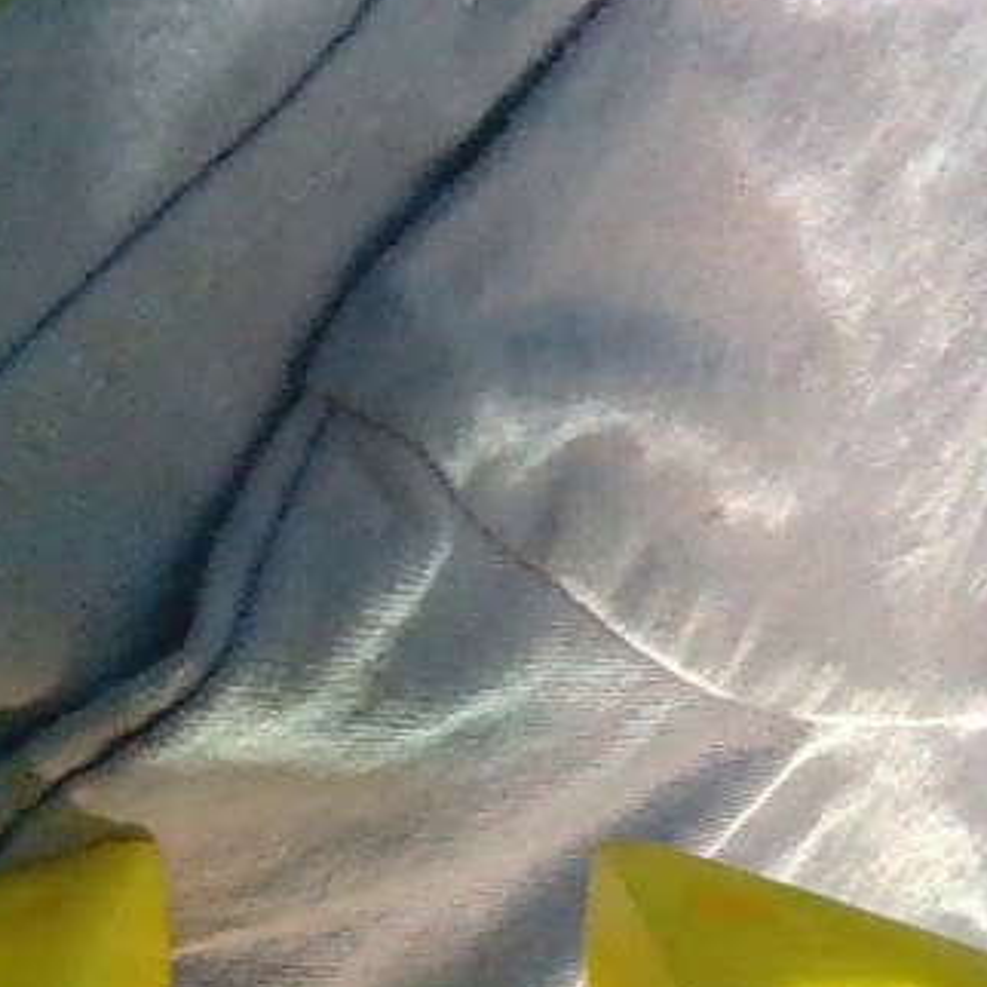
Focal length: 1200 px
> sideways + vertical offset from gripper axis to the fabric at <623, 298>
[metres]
It's 0.021 m right and 0.039 m up in the gripper's frame.
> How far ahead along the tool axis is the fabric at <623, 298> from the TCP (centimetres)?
Looks like 3.1 cm.
